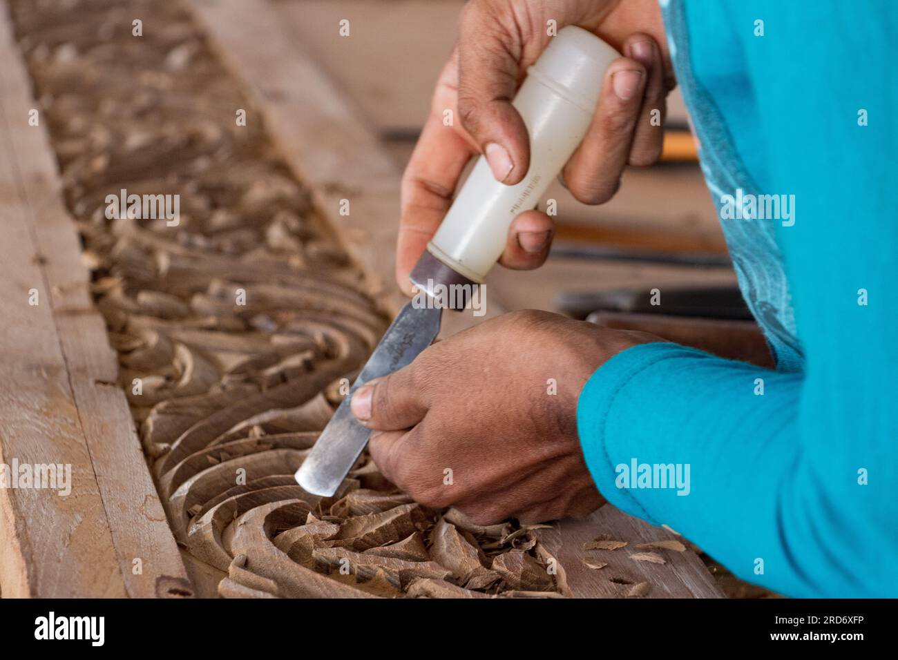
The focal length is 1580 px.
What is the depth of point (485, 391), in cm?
61.5
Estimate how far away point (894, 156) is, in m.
0.498
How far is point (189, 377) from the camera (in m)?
0.745
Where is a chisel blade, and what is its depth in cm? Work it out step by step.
Location: (344, 423)
Edge pixels: (306, 491), (425, 308)
Span in the image = √((425 − 306)² + (491 − 308)²) = 218 px
Real span ≈ 9.3 cm
Distance from the camera = focal length × real span / span in the image = 1580 × 9.3 / 218 = 67.4 cm
